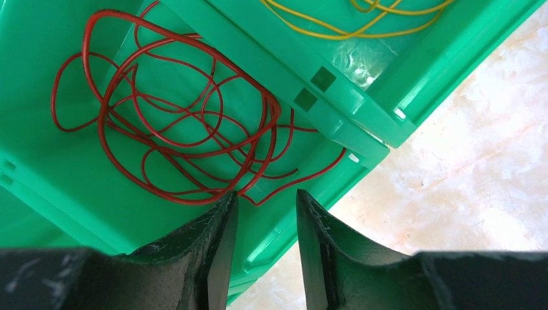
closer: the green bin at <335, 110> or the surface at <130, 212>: the green bin at <335, 110>
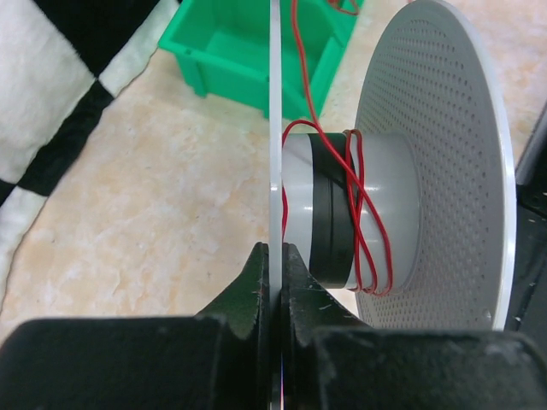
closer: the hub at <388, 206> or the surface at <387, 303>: the hub at <388, 206>
